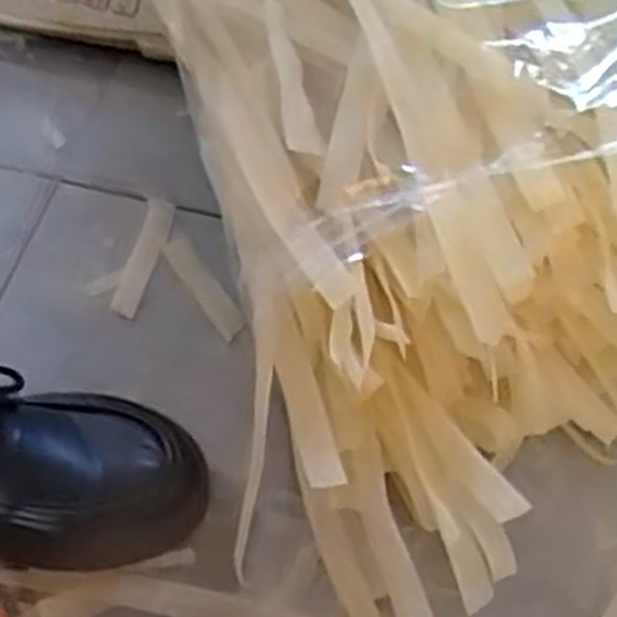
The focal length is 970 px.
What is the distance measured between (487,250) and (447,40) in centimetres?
12.0

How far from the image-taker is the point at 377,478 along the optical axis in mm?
475

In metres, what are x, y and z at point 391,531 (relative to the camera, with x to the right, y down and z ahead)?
(0.042, 0.111, 0.475)

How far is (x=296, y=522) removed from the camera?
53.9 centimetres

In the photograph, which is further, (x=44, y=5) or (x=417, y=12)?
(x=44, y=5)

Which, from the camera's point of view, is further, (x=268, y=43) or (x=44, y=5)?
(x=44, y=5)

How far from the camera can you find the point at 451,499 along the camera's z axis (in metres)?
0.48

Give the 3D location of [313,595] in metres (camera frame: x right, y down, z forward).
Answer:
(0.003, 0.154, 0.516)

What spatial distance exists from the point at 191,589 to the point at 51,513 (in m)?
0.09

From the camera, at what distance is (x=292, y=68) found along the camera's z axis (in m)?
0.53

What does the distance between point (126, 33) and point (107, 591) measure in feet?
1.23

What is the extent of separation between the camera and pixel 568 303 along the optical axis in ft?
1.61

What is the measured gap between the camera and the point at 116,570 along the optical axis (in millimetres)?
529

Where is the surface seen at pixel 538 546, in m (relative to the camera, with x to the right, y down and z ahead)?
(0.126, 0.131, 0.517)

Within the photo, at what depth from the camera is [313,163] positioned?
0.51m

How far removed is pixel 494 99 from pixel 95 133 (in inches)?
12.29

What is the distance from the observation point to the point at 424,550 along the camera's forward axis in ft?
1.73

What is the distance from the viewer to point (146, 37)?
68.0cm

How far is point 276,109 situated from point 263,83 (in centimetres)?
2.4

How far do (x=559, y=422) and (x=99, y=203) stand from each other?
32.9 centimetres
